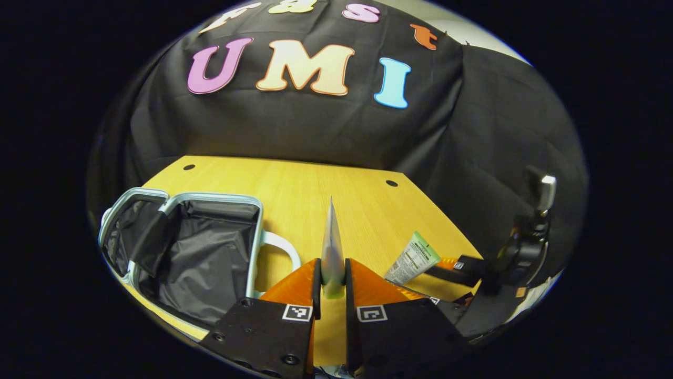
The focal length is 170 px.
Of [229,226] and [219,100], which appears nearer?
[229,226]

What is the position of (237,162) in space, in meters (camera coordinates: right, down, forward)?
(-0.391, -0.137, 0.575)

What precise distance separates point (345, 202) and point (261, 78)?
1.938 ft

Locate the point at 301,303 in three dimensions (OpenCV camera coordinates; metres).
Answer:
(-0.019, 0.068, 0.071)

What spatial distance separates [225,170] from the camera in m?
0.51

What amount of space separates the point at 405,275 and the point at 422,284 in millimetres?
130

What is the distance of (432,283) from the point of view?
26.6cm

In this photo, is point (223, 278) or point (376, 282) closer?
point (376, 282)

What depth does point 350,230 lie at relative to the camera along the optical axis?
14.82 inches

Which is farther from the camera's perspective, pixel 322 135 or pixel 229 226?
pixel 322 135

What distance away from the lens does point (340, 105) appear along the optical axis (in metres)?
0.56

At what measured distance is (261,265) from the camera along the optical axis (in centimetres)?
24.6

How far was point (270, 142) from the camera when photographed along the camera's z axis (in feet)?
1.96

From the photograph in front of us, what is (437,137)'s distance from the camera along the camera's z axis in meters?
0.72

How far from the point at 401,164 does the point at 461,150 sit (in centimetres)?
32.7

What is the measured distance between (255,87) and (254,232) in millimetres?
566

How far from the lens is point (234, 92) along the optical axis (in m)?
0.43
